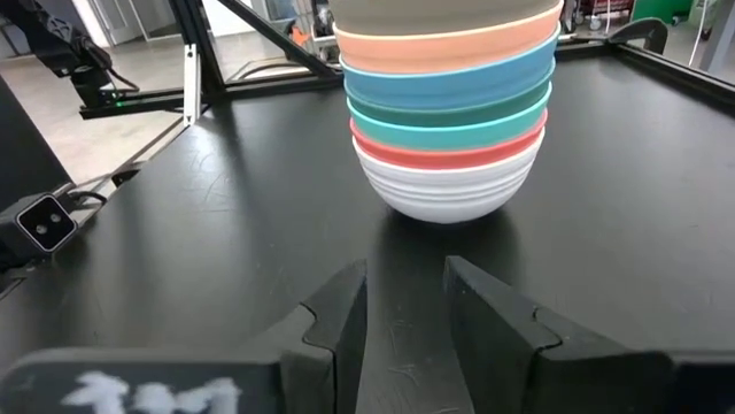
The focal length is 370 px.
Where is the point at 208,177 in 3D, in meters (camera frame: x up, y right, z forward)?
(0.041, -0.203, 0.466)

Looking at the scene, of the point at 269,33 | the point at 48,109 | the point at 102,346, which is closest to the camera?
the point at 102,346

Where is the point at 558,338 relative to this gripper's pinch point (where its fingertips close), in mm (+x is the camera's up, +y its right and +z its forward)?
(-2, 20, -49)

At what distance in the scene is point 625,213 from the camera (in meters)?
0.31

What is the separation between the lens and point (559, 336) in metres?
0.06

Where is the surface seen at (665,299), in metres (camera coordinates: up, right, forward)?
(-0.058, 0.191, 0.236)

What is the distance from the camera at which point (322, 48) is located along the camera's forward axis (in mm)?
2756

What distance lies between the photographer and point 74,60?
69.6 centimetres

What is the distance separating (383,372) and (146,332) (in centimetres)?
17.7

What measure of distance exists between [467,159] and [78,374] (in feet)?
0.79

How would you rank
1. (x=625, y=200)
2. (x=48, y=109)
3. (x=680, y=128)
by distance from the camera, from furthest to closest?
(x=48, y=109)
(x=680, y=128)
(x=625, y=200)

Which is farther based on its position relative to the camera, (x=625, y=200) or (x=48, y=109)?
(x=48, y=109)

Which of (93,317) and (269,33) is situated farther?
(269,33)

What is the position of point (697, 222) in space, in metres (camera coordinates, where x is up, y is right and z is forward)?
(-0.010, 0.260, 0.290)

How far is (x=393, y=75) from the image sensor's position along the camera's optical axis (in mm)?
225

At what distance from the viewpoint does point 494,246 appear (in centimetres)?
29.6

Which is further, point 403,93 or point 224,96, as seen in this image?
point 224,96

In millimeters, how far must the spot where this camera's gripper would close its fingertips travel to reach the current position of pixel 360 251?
205

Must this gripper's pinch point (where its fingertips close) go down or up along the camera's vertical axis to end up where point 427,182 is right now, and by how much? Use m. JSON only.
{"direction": "up", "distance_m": 0.038}

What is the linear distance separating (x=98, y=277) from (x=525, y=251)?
14.42 inches

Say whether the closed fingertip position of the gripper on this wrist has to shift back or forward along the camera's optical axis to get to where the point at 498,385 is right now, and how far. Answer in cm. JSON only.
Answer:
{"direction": "back", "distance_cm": 3.9}

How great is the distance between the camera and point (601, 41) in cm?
69.2

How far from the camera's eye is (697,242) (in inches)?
10.74

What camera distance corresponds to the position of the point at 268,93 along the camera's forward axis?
0.74 m

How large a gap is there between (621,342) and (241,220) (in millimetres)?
328

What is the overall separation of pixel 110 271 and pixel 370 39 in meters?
0.30

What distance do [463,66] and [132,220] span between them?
37.9 centimetres
